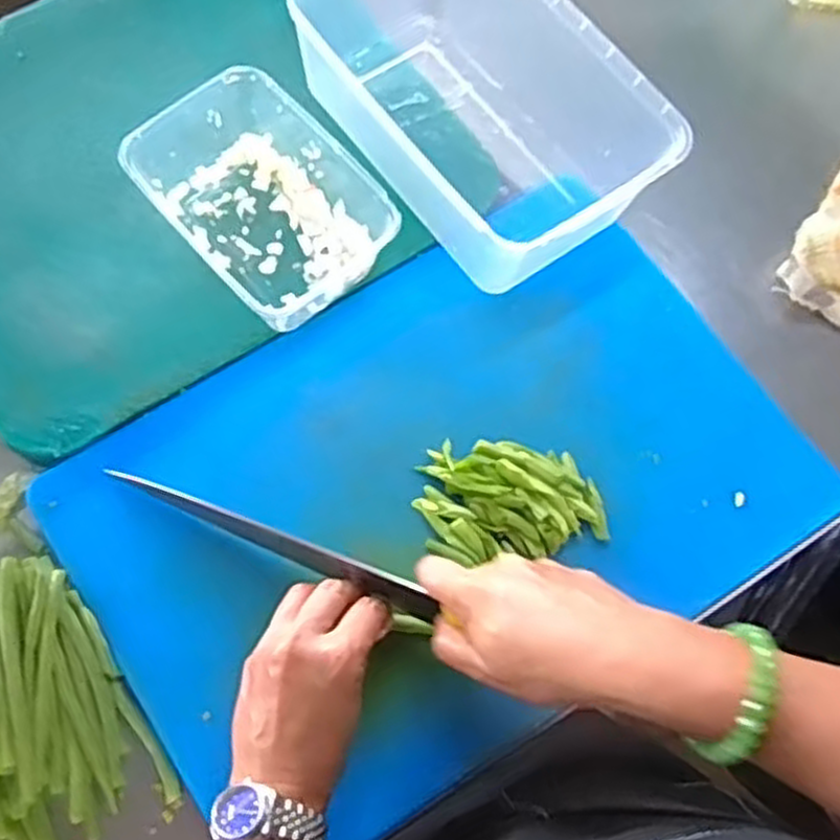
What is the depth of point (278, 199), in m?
0.540
